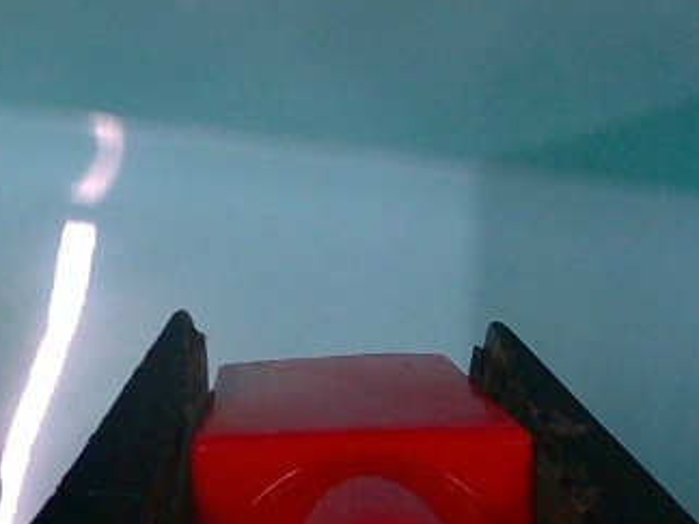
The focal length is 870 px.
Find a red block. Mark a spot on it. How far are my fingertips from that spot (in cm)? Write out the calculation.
Where the fingertips would meet: at (329, 352), depth ≈ 10.1 cm
Red block: at (361, 471), depth ≈ 7.6 cm
Ahead = object depth - fingertip depth = 7.6 - 10.1 = -2.5 cm
Right of the fingertips ≈ 0.1 cm
Down from the fingertips ≈ 0.5 cm
Distance = √(ahead² + right² + down²) = √((-2.5)² + 0.1² + 0.5²) = 2.6 cm
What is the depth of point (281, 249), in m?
0.255
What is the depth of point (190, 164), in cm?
26.9
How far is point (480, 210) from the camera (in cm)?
24.8
